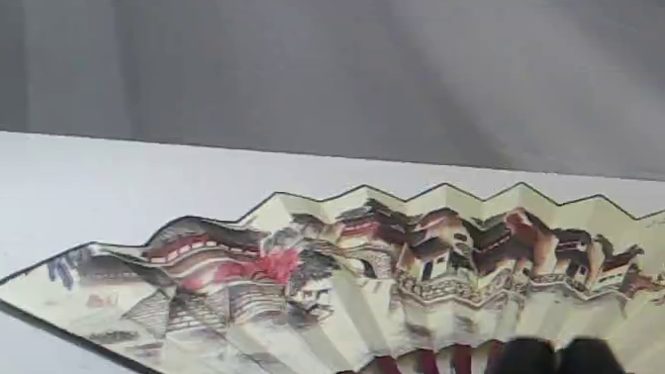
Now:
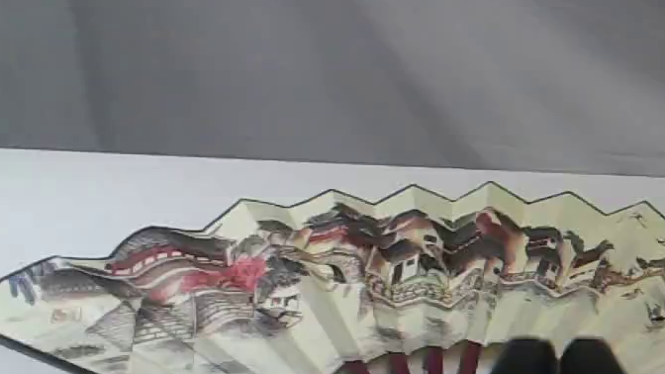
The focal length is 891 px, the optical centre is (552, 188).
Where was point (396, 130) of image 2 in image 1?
[426, 129]
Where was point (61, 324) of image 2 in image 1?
[97, 309]
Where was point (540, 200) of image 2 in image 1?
[571, 202]
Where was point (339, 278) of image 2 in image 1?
[370, 273]
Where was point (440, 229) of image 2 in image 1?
[471, 228]
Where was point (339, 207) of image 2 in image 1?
[372, 203]
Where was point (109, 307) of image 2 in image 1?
[144, 294]
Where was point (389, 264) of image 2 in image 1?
[419, 261]
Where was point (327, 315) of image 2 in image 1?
[357, 309]
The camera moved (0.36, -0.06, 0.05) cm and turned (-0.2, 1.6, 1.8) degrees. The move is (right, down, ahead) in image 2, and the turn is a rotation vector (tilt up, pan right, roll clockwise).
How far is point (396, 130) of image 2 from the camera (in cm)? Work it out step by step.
Same point in image 1: (426, 129)
Lens distortion: small
Without the rotation = (426, 129) rotated by (0.2, -1.6, -1.8) degrees = (399, 130)
Disparity in x = 399 − 396 = 3 px, too small to triangulate
Estimated depth ≈ 145.3 cm
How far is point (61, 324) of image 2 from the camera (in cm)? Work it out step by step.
Same point in image 1: (97, 309)
Lens distortion: small
Without the rotation = (97, 309) rotated by (0.2, -1.6, -1.8) degrees = (69, 322)
Disparity in x = 69 − 61 = 8 px, too small to triangulate
Estimated depth ≈ 48.4 cm
